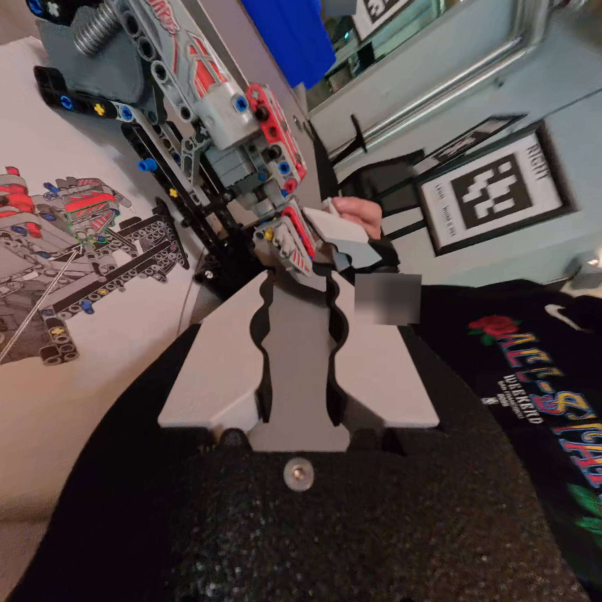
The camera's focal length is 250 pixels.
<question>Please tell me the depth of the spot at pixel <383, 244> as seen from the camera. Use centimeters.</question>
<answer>22.2 centimeters</answer>
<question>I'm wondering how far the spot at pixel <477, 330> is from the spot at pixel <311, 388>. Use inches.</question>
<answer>10.4 inches</answer>
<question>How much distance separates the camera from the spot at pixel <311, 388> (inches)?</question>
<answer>10.2 inches</answer>
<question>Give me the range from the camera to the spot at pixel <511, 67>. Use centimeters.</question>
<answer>287.4 centimeters</answer>
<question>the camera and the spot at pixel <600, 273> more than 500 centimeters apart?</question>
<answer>no</answer>
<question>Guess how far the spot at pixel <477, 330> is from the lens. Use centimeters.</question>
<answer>35.9 centimeters</answer>
